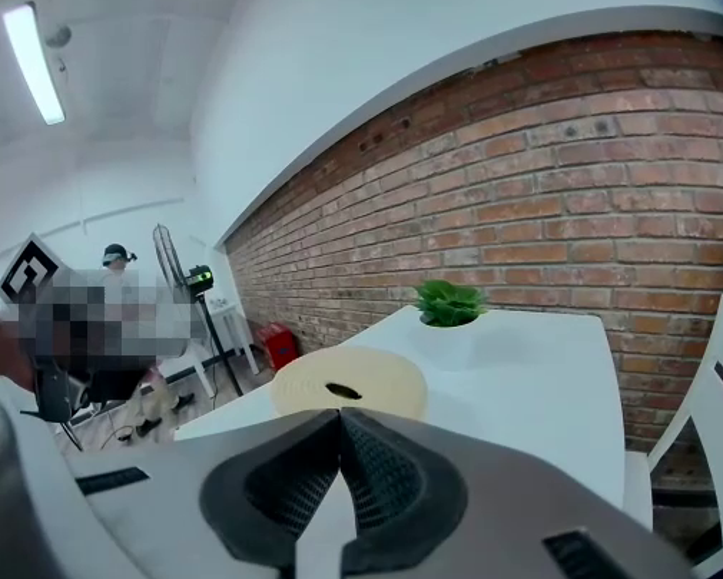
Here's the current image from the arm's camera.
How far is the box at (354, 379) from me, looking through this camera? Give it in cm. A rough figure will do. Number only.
28
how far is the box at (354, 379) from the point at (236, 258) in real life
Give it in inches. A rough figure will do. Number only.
97
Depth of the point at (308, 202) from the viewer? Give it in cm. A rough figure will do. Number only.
108
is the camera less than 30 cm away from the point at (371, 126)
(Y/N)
N.
